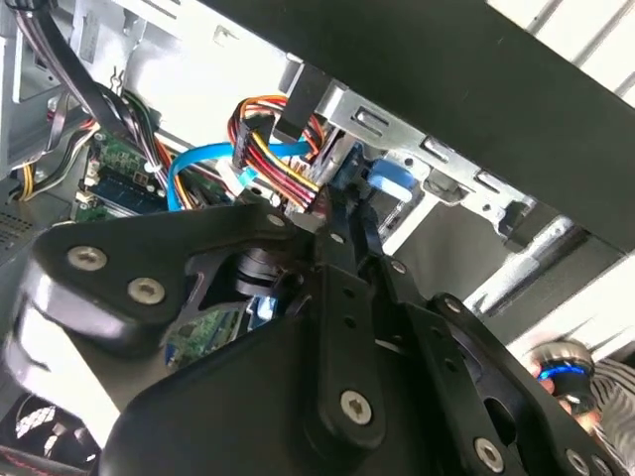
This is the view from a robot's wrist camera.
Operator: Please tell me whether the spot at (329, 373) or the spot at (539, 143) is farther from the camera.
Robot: The spot at (539, 143)
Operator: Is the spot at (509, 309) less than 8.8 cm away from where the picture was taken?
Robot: Nope
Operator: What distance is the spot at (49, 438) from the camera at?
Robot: 32.1 cm
